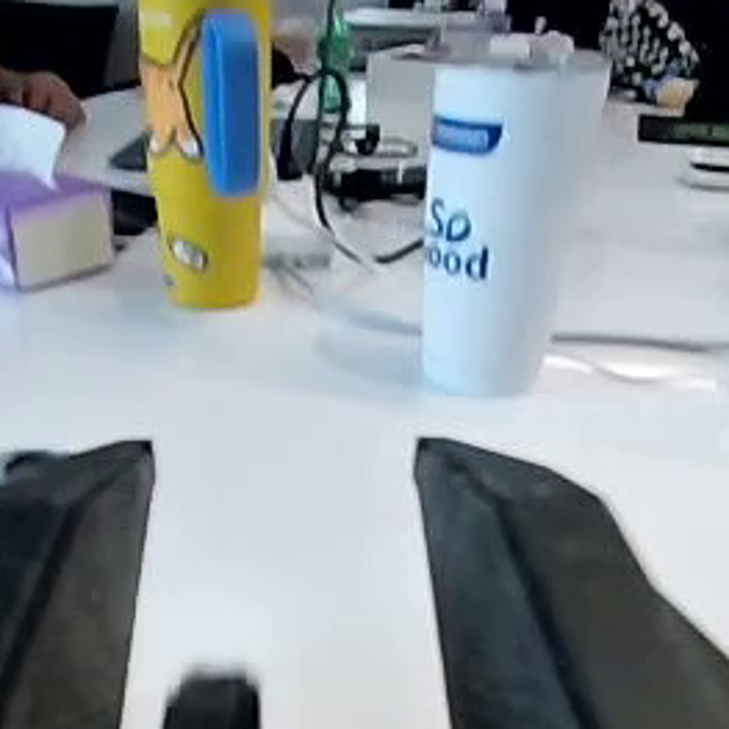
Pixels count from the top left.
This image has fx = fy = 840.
With the gripper opened to 2 inches, will the white tumbler fit between the fingers? Nope
Tell me which of the tissue box @ (34, 236) and the white tumbler sits nearer to the lens. The white tumbler
